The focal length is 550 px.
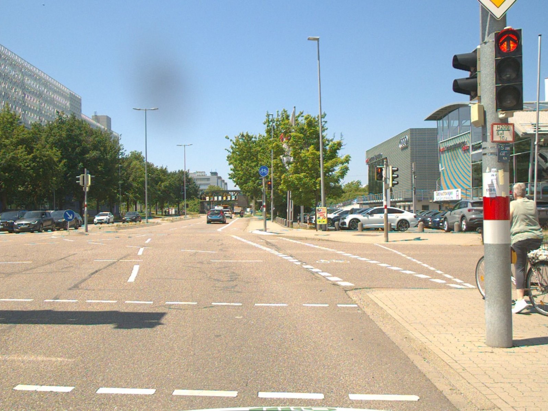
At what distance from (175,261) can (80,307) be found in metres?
6.59

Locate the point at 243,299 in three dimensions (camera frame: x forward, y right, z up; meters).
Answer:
(8.72, -0.49, -1.42)

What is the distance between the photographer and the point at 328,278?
1124 centimetres

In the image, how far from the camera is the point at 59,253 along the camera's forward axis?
677 inches

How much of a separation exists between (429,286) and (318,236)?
15.0m

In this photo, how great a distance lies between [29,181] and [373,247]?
62716 mm

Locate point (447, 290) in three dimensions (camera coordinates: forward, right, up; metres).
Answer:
(9.71, 3.02, -1.42)

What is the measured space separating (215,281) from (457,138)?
52.2 metres

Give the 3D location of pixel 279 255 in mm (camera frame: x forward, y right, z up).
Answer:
(16260, 166, -1397)

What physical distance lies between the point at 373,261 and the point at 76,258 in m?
8.13

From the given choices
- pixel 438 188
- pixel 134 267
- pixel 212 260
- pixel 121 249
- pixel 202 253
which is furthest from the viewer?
pixel 438 188

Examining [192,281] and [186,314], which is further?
[192,281]

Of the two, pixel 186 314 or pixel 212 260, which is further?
pixel 212 260

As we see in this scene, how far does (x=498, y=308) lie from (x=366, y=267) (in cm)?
541

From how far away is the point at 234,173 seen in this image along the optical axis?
78555 millimetres

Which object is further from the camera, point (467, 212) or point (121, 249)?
point (467, 212)

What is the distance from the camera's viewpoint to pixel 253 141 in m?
65.6

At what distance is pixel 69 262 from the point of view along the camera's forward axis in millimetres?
14285

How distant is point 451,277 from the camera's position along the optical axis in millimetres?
11512

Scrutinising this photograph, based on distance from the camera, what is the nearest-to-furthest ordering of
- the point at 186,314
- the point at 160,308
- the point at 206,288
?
the point at 186,314, the point at 160,308, the point at 206,288

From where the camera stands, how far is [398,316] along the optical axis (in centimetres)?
752

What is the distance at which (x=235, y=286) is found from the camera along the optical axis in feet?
33.6

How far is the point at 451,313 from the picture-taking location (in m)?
7.72
